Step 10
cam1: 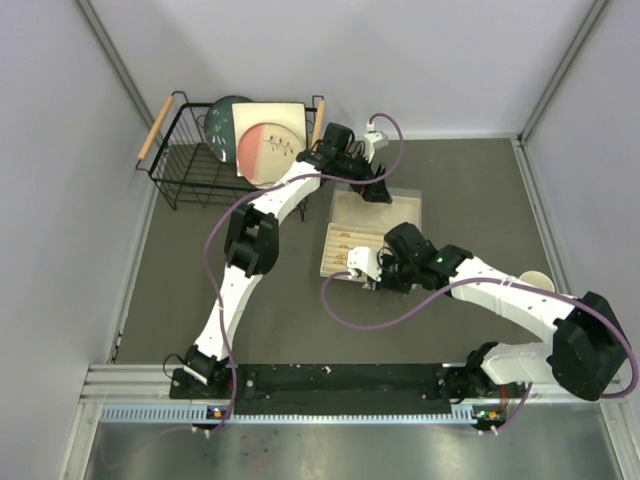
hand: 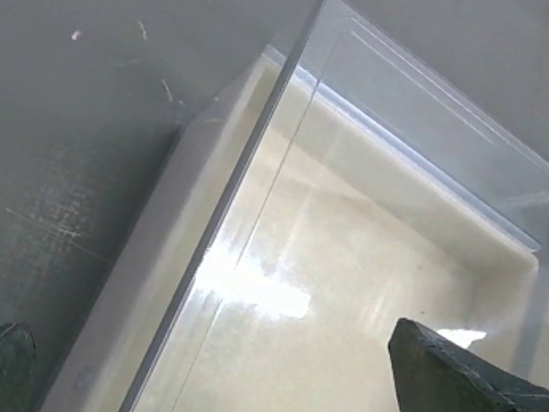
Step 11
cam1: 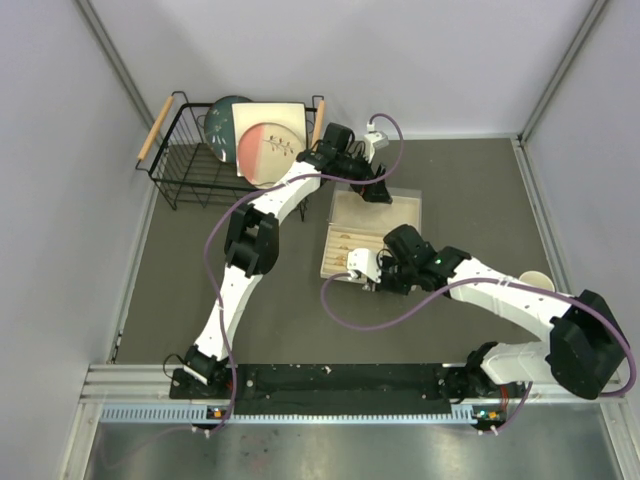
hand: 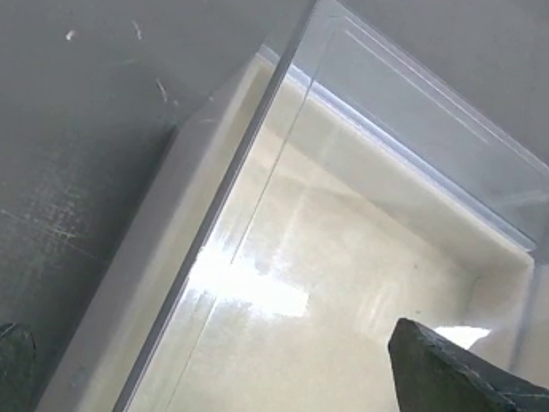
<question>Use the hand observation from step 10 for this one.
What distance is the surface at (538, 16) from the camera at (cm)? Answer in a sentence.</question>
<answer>Looking through the camera, the surface at (538, 16) is about 40.2 cm away.</answer>
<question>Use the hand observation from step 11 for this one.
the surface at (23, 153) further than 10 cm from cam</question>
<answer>Yes</answer>
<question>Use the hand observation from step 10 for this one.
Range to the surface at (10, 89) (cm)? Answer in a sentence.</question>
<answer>The range from the camera to the surface at (10, 89) is 22.8 cm.</answer>
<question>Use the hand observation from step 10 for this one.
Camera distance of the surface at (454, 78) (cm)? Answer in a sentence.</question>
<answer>Relative to the camera, the surface at (454, 78) sits at a depth of 35.2 cm.</answer>
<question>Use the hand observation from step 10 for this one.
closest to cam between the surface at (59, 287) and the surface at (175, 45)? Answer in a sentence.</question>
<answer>The nearer to the camera, of the surface at (59, 287) and the surface at (175, 45), is the surface at (59, 287).</answer>
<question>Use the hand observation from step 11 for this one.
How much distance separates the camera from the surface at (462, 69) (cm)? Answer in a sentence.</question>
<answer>The z-distance from the camera to the surface at (462, 69) is 35.9 cm.</answer>
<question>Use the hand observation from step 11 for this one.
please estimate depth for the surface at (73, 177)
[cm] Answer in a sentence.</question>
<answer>Looking through the camera, the surface at (73, 177) is about 23.2 cm away.</answer>
